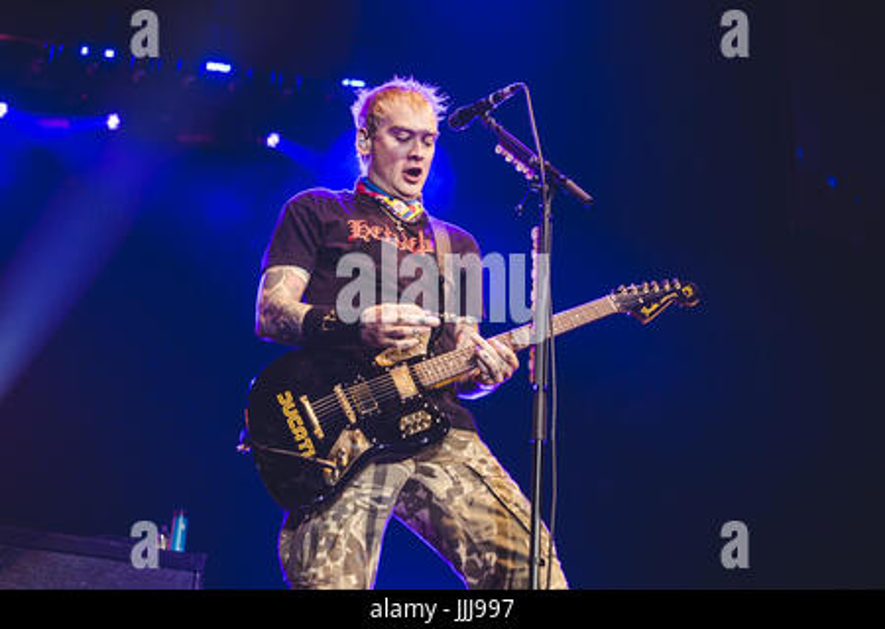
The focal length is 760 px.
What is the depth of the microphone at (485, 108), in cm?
273.0
